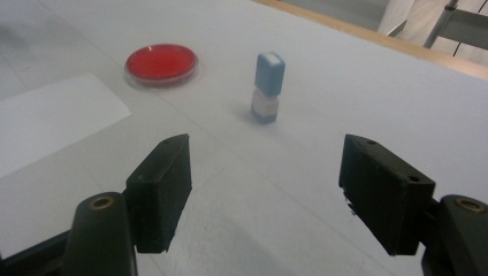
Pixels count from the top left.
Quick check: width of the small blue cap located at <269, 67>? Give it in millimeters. About 23 millimeters.
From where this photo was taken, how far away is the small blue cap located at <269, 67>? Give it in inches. About 7.6 inches.
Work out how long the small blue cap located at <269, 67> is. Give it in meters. About 0.034 meters.
